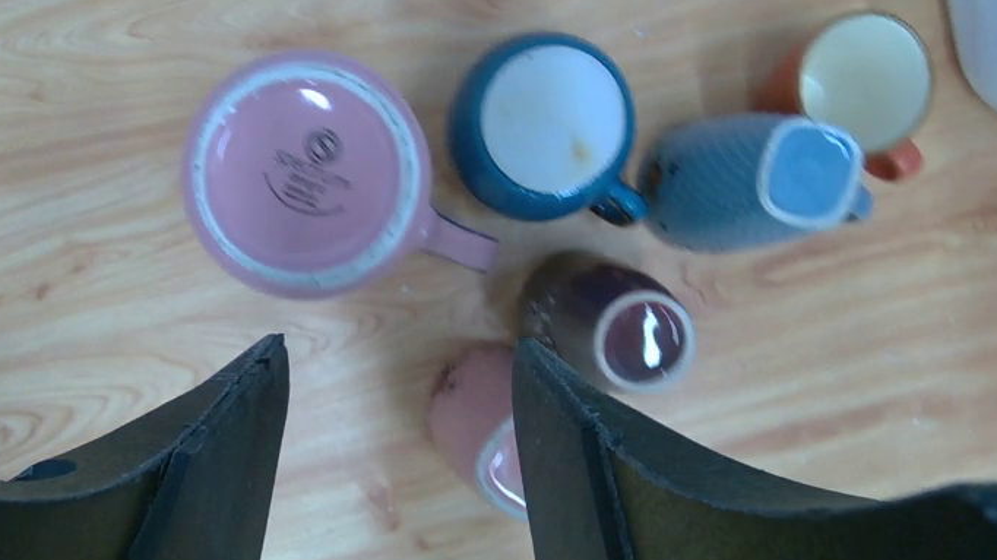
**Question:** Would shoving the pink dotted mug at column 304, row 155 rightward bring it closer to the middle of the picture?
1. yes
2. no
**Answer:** 1

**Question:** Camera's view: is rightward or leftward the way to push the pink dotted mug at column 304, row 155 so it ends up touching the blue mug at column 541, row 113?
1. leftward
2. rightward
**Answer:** 2

